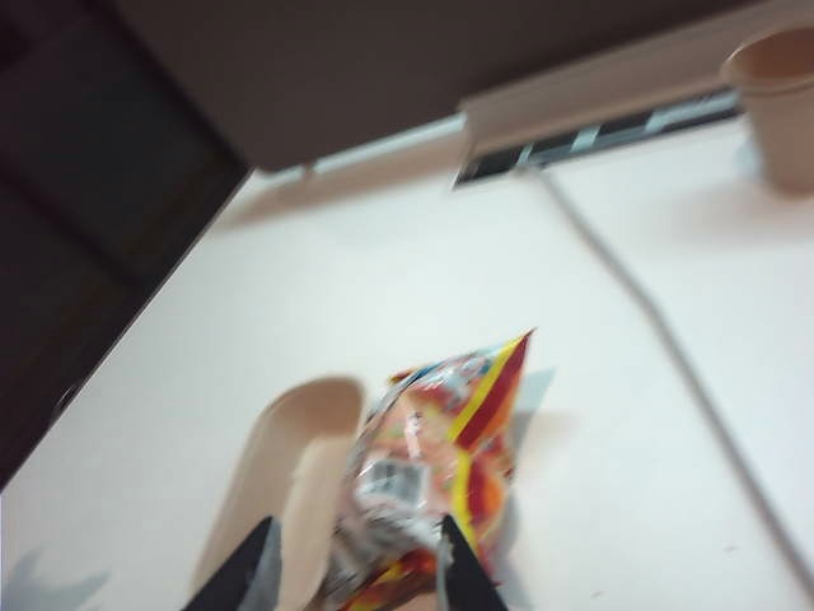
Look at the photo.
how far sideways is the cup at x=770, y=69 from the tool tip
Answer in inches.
9.6 right
